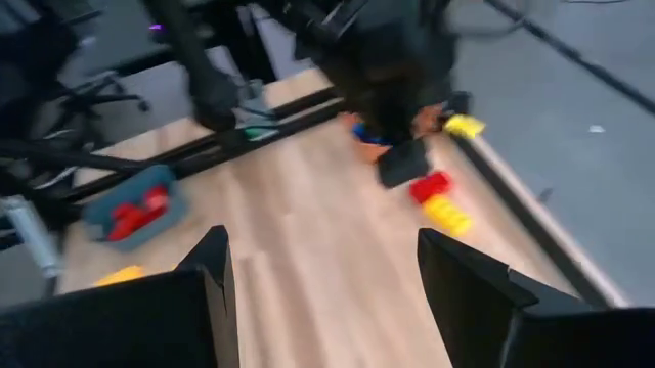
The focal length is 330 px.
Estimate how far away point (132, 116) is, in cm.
227.8
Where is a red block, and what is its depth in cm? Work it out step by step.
Pixel: (435, 184)
Edge pixels: (411, 196), (449, 178)
Apparent size = √((449 - 411)² + (196 - 178)²) = 42 px
True size ≈ 6.4 cm
Distance = focal length · true size / apparent size = 330 · 6.4 / 42 = 50.3 cm
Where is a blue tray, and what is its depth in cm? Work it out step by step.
Pixel: (128, 192)
Edge pixels: (118, 184), (151, 238)
Apparent size = √((151 - 118)² + (238 - 184)²) = 63 px
True size ≈ 11.7 cm
Distance = focal length · true size / apparent size = 330 · 11.7 / 63 = 61.3 cm
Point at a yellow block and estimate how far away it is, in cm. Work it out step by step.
Pixel: (444, 214)
Edge pixels: (428, 199), (465, 231)
Apparent size = √((465 - 428)² + (231 - 199)²) = 49 px
True size ≈ 6.9 cm
Distance = focal length · true size / apparent size = 330 · 6.9 / 49 = 46.5 cm
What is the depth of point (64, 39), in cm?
225.0
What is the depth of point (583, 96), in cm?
168.0
